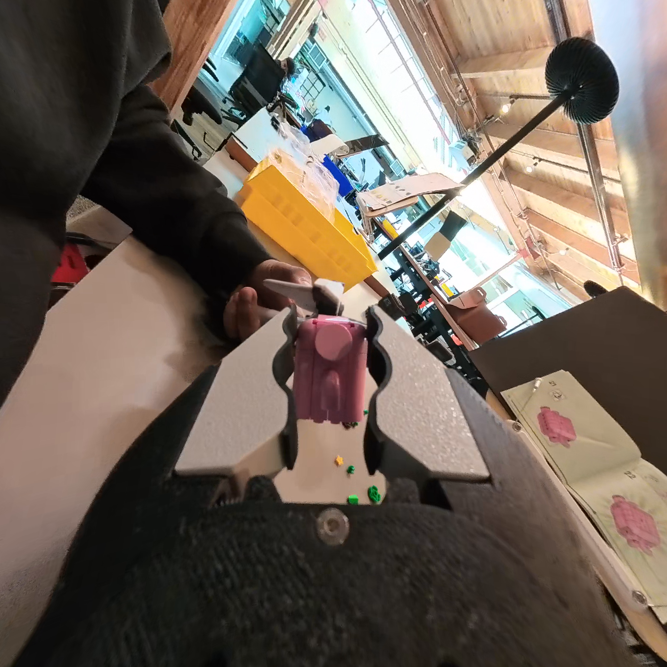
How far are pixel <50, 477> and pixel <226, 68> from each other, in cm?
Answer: about 575.5 centimeters
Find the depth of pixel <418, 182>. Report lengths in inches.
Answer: about 53.7 inches
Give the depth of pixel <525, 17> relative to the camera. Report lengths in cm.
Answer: about 331.2 centimeters
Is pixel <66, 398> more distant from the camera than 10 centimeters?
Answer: yes
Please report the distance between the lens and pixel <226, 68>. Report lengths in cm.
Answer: about 408.7 centimeters
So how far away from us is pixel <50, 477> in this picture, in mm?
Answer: about 134 millimeters
